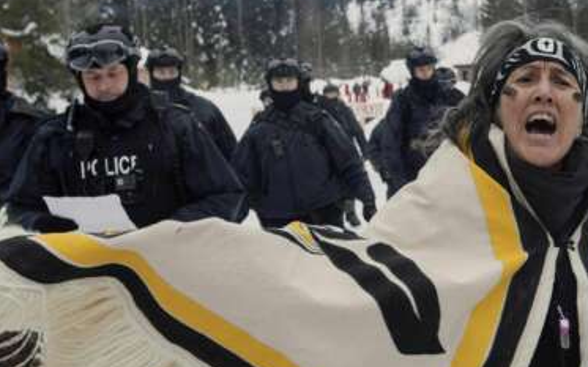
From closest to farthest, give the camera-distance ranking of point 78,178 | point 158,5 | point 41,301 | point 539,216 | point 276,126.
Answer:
point 41,301 < point 539,216 < point 78,178 < point 276,126 < point 158,5

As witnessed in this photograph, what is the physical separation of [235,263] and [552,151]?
0.87m

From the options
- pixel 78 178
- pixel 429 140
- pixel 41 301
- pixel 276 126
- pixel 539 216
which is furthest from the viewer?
pixel 276 126

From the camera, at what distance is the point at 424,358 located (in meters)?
1.58

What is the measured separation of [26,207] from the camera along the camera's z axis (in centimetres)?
332

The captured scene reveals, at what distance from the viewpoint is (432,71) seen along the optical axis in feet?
22.8

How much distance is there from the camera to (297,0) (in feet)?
245

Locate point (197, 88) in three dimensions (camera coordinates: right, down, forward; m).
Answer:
(-4.83, -4.80, 37.63)

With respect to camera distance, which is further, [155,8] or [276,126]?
[155,8]

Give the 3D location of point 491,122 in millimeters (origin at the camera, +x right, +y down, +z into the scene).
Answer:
(561, -176, 2005)

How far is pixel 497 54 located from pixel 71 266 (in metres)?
1.33

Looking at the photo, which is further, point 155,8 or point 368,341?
point 155,8

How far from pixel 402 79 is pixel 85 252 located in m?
55.0

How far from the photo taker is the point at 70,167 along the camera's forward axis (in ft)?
10.9

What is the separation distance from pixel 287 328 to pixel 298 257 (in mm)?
174

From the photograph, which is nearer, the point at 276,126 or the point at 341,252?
the point at 341,252

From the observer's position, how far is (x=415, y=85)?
22.8ft

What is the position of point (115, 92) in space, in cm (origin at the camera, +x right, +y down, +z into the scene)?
(-76, -39, 324)

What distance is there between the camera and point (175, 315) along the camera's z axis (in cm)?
158

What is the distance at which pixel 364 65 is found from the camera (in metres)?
72.1

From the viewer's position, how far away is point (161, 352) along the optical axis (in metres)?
1.59

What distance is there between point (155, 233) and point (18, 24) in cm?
3060

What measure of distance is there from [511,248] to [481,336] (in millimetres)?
244
